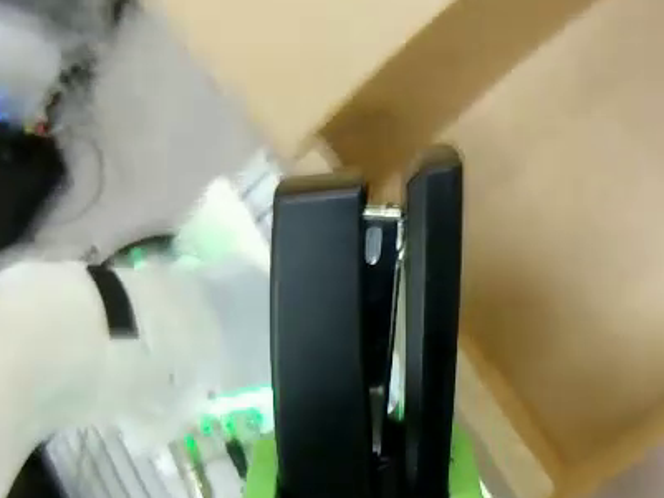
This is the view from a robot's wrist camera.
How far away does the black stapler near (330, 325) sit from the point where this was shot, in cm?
11.1 cm.
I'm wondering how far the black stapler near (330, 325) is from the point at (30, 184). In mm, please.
1864 mm.
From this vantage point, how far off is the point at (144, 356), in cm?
37.8 cm.
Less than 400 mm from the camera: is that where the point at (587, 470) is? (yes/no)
Yes.
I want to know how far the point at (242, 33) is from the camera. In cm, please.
26.2 cm.
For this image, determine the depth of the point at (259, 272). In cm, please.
51.0 cm.
